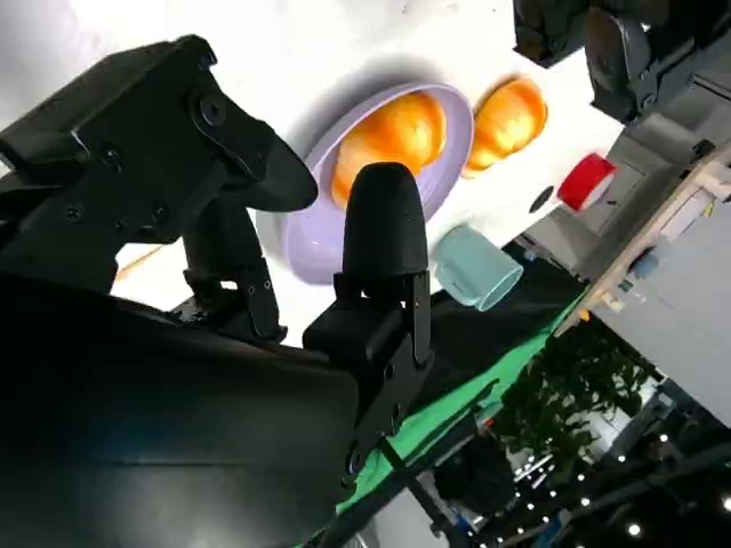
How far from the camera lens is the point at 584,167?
724mm

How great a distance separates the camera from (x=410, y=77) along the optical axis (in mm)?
319

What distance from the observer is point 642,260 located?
2.014 meters

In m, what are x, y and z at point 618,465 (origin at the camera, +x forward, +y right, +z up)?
(4.807, 2.741, -2.034)

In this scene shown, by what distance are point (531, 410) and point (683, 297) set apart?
2.164m

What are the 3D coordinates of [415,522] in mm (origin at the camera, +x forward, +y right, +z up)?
(1681, 187, -925)

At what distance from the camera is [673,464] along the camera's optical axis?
15.134 ft

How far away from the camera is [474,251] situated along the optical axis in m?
0.559

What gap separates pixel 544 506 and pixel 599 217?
4352mm

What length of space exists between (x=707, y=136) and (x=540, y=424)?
9.452 feet

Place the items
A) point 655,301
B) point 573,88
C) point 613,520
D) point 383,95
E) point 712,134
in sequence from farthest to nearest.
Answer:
point 613,520 > point 655,301 > point 712,134 > point 573,88 > point 383,95

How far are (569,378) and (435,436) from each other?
3.077 m

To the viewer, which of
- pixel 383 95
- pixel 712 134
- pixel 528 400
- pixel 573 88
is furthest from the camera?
pixel 528 400

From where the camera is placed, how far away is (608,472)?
4832 mm

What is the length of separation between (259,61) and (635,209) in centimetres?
195.9

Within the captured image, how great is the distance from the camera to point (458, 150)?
39.5 centimetres

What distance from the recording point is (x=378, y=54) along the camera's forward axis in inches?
11.12

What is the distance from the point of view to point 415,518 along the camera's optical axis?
1.686m

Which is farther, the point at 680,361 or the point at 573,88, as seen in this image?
the point at 680,361

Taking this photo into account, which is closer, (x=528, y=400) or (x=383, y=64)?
(x=383, y=64)

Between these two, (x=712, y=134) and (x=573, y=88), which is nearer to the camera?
(x=573, y=88)

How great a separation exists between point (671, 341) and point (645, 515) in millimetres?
3575

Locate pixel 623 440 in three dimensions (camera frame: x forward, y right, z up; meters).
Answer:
(4.820, 2.797, -1.764)
